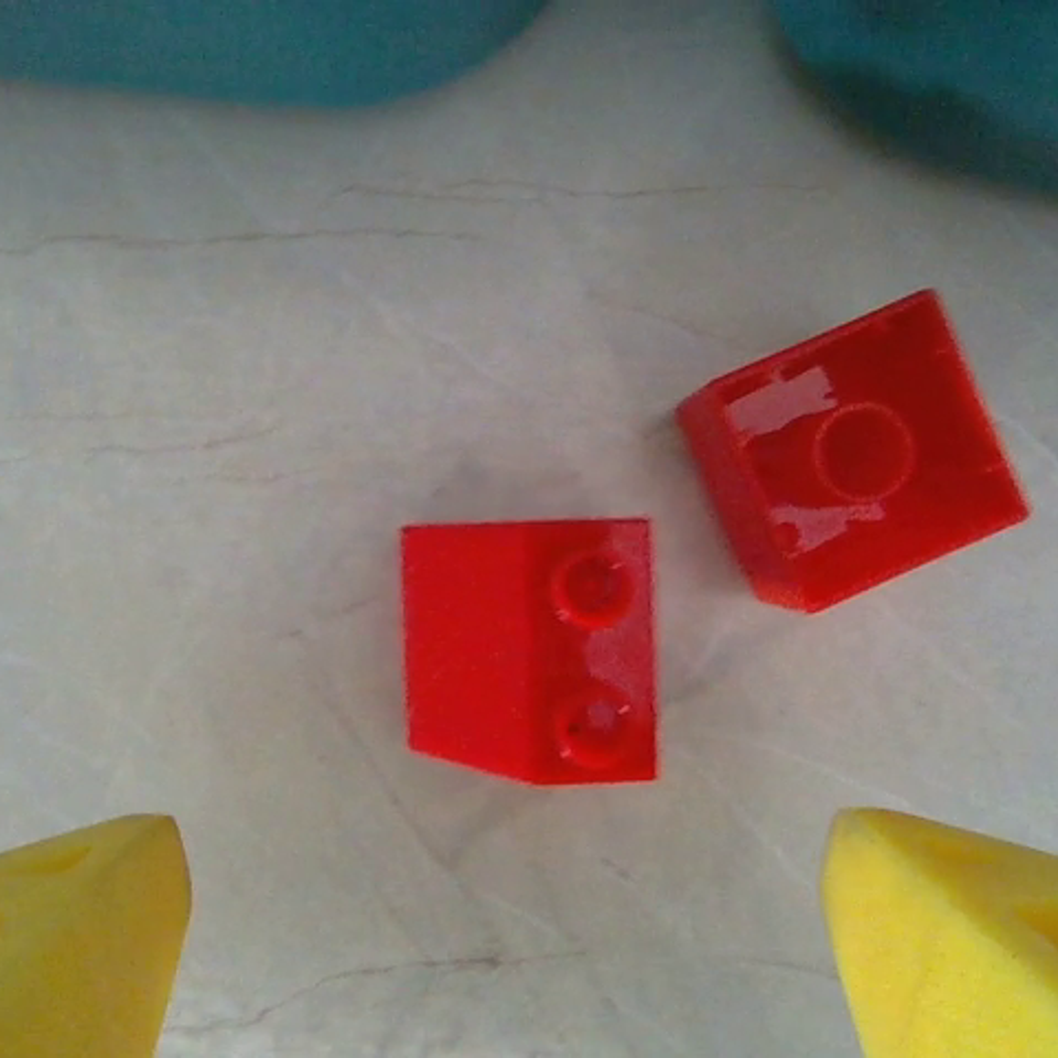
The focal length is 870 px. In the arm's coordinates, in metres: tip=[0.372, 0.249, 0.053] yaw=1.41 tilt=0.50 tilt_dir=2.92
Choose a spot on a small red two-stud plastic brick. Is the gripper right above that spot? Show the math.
Small red two-stud plastic brick: at (532, 651)
Going straight down, the gripper lands at: (493, 776)
Gap right in the image ≈ 0.005 m
Gap up in the image ≈ 0.021 m
Image right, in the arm's axes = (cos(yaw), sin(yaw)) = (cos(1.41), sin(1.41)) = (0.160, 0.987)
Image up, in the arm's axes = (-sin(yaw), cos(yaw)) = (-0.987, 0.160)
Move = gap right * image right + gap up * image up = 0.005 * (0.160, 0.987) + 0.021 * (-0.987, 0.160) = (-0.020, 0.008) m
Goal = tip + move = (0.372, 0.249) + (-0.020, 0.008) = (0.352, 0.257) m
Length of the move = sqrt((-0.020)^2 + 0.008^2) = 0.022 m
Lined up (within 0.02 m)? 0.022 >= 0.02, so no
